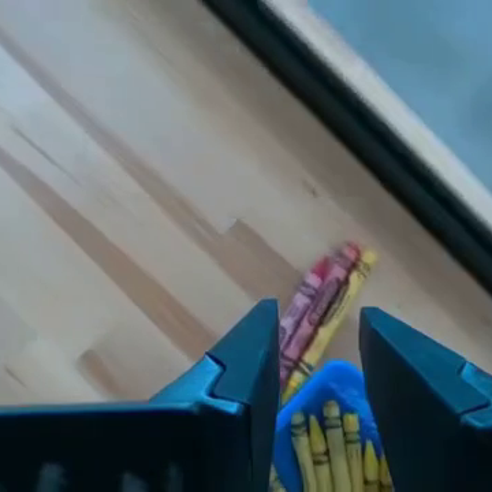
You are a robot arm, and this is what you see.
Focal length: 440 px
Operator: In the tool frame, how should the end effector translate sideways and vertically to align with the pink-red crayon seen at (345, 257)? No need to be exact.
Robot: 2 centimeters to the right and 4 centimeters down.
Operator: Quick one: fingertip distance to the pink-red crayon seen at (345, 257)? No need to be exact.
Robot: ~14 centimeters.
